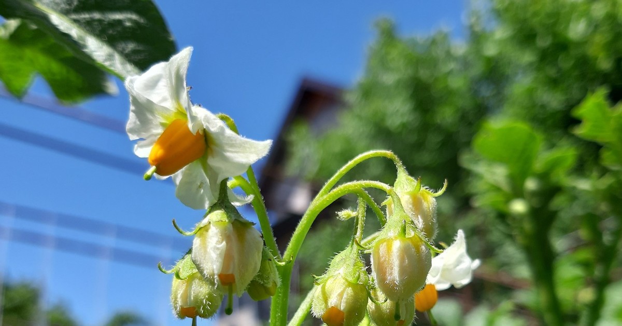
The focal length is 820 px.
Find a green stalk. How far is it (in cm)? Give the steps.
Location: (257, 197)
Endpoints: (223, 113), (278, 259)
Size in pixels = √((278 − 223)² + (259 − 113)²) = 156 px
True size ≈ 2.5 cm
Depth = focal length × true size ÷ size in pixels = 820 × 2.5 ÷ 156 = 13.1 cm
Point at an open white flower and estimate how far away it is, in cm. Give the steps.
Location: (184, 134)
Endpoints: (139, 76), (218, 192)
Size in pixels = √((218 − 139)² + (192 − 76)²) = 140 px
True size ≈ 2.2 cm
Depth = focal length × true size ÷ size in pixels = 820 × 2.2 ÷ 140 = 12.9 cm
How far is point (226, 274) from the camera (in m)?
0.118
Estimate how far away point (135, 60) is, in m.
0.128
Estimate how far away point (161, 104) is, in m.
0.129
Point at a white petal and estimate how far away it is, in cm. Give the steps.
Location: (228, 146)
Endpoints: (192, 111), (249, 165)
Size in pixels = √((249 − 192)² + (165 − 111)²) = 79 px
True size ≈ 1.2 cm
Depth = focal length × true size ÷ size in pixels = 820 × 1.2 ÷ 79 = 12.5 cm
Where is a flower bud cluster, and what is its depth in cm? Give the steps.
Location: (223, 264)
Endpoints: (183, 317), (250, 222)
Size in pixels = √((250 − 183)² + (317 − 222)²) = 116 px
True size ≈ 1.7 cm
Depth = focal length × true size ÷ size in pixels = 820 × 1.7 ÷ 116 = 12.0 cm
